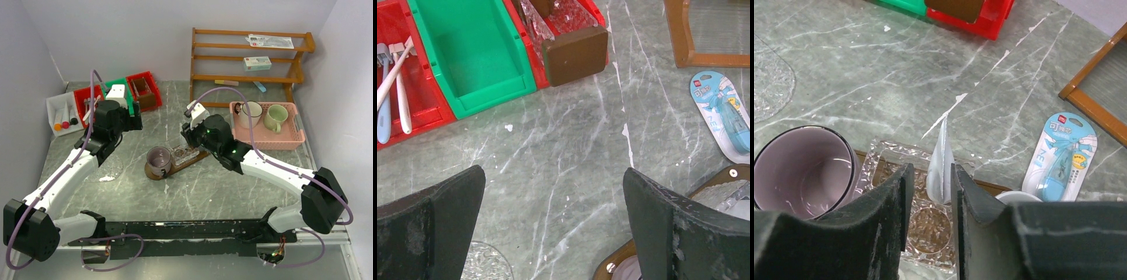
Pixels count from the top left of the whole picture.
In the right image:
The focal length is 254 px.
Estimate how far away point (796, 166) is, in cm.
26.7
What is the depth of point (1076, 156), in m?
0.358
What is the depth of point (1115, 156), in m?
0.364
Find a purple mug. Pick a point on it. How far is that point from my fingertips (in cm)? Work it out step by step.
Where the fingertips would meet: at (931, 170), depth ≈ 14.9 cm
Purple mug: at (800, 172), depth ≈ 27.9 cm
Ahead = object depth - fingertip depth = 27.9 - 14.9 = 13.0 cm
Right of the fingertips ≈ -15.1 cm
Down from the fingertips ≈ 1.8 cm
Distance = √(ahead² + right² + down²) = √(13.0² + (-15.1)² + 1.8²) = 20.0 cm
